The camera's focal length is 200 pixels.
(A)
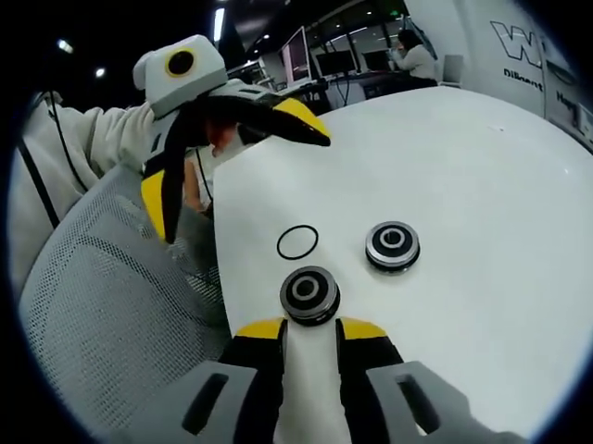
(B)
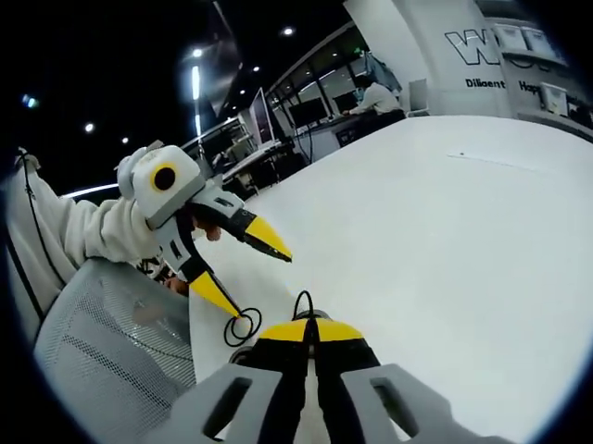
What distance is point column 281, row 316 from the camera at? 18.7 cm
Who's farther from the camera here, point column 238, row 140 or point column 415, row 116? Point column 238, row 140
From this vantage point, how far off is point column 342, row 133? 193.4 cm
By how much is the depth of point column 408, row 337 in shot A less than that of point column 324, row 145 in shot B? 197.3 cm
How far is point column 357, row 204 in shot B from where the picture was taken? 31.2 cm
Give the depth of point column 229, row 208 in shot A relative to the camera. 29.5 cm
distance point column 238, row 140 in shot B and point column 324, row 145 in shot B 237.9 cm
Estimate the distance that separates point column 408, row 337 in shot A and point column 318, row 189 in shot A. 19.8 cm
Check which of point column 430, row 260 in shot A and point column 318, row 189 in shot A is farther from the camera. Point column 318, row 189 in shot A
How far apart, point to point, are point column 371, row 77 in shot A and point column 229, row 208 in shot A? 206.8 cm
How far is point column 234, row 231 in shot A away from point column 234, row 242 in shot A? 2.4 cm
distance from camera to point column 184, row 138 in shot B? 418.4 cm
